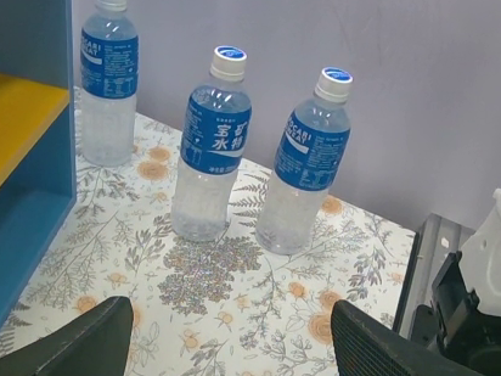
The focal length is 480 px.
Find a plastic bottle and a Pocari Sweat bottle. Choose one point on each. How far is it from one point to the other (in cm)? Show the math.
Plastic bottle: at (108, 40), depth ≈ 50.1 cm
Pocari Sweat bottle: at (313, 142), depth ≈ 45.8 cm
Difference in the image plane ≈ 23.9 cm
Depth difference = 50.1 − 45.8 = 4.3 cm
Total distance = √(difference in the image plane² + depth difference²) = √(23.9² + 4.3²) = 24.3 cm
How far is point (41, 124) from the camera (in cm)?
40.7
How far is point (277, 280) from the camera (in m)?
0.53
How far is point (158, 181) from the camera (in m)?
0.61
